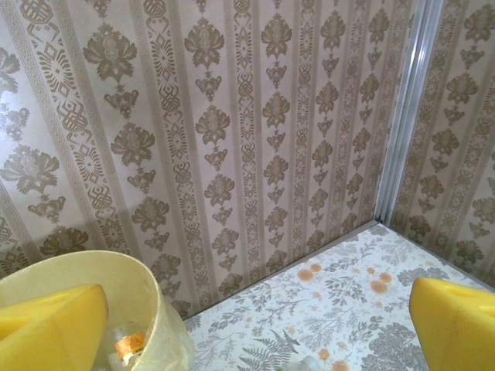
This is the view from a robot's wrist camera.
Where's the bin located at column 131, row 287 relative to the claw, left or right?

left

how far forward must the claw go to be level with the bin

277 mm

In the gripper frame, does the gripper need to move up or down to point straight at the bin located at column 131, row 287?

down

